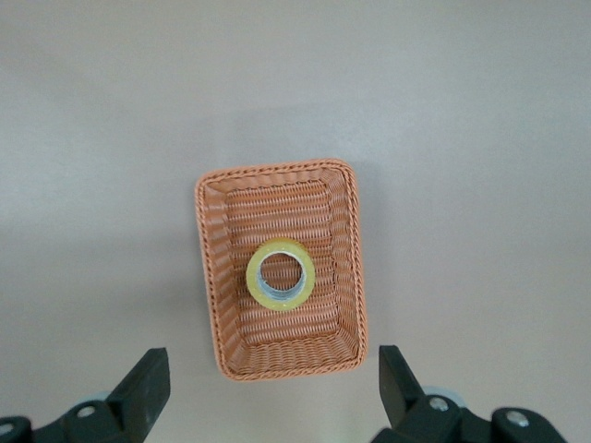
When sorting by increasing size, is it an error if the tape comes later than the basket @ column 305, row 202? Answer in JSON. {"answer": "yes"}
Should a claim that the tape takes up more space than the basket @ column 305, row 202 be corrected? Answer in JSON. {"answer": "yes"}
